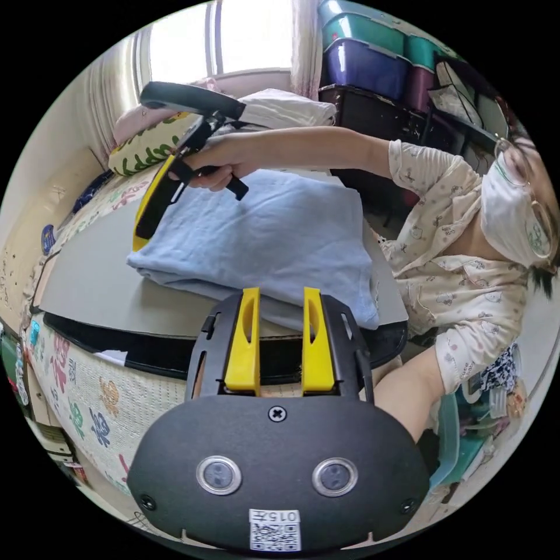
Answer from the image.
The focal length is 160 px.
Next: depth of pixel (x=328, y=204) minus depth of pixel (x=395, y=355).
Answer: Seen from the camera, pixel (x=328, y=204) lies further off than pixel (x=395, y=355) by about 8.3 cm.
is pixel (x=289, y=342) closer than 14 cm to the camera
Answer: No.
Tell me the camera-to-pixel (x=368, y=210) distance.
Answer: The estimated depth of pixel (x=368, y=210) from the camera is 139.4 cm.
